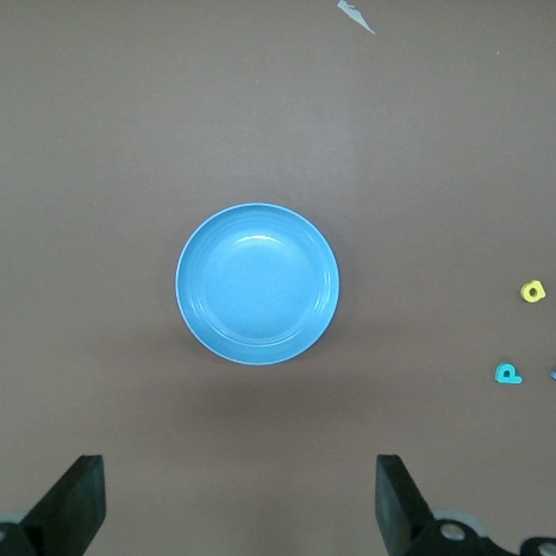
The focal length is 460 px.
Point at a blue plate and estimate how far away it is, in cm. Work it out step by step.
Pixel: (257, 270)
Endpoints: (200, 227), (314, 341)
Apparent span = √((314 − 200)² + (341 − 227)²) = 161 px
True span ≈ 19.6 cm
Depth = focal length × true span / apparent span = 460 × 19.6 / 161 = 56.0 cm
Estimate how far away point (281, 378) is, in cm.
59.9
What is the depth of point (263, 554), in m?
0.634
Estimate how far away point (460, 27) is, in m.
0.536
